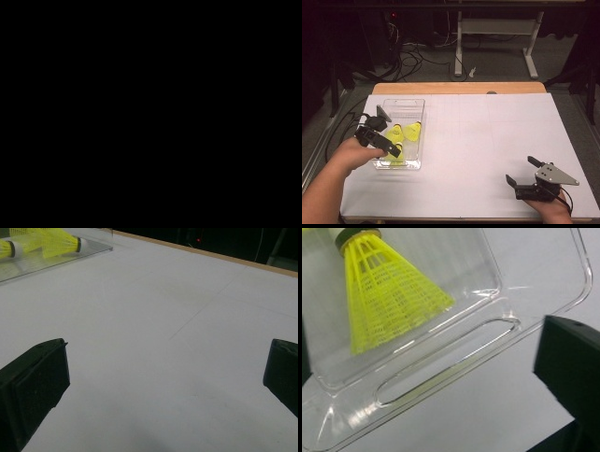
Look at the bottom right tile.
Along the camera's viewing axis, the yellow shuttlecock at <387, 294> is 13.8 centimeters out.
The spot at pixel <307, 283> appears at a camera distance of 15.6 centimeters.
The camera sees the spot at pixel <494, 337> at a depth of 21.3 centimeters.
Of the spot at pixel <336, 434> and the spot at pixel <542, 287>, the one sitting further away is the spot at pixel <542, 287>.
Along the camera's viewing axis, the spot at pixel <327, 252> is 15.7 centimeters out.
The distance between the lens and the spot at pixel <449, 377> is 20.5 centimeters.
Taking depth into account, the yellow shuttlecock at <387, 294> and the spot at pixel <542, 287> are 13.5 centimeters apart.
